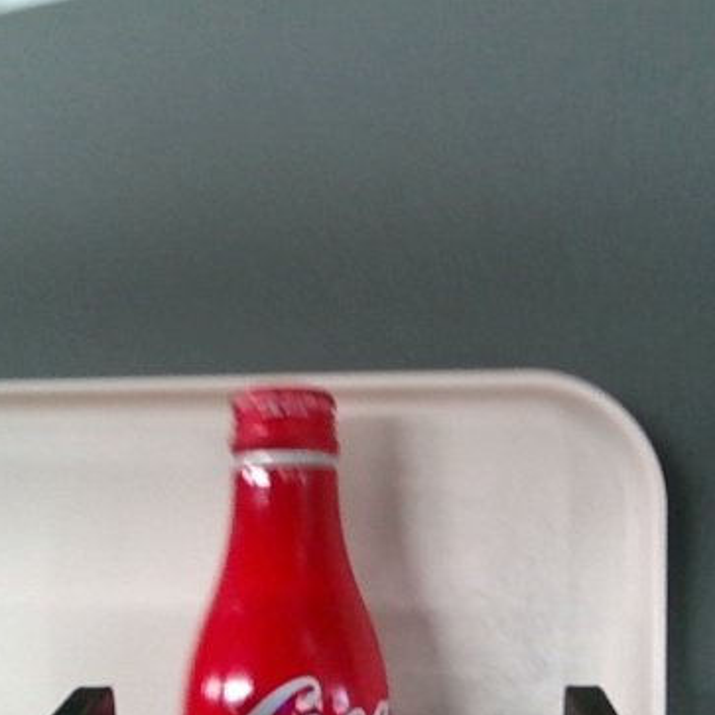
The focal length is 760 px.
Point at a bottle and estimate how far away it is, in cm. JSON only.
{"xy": [288, 676], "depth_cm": 17.0}
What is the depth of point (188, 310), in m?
0.259
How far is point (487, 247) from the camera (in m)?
0.237
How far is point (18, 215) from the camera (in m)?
0.282
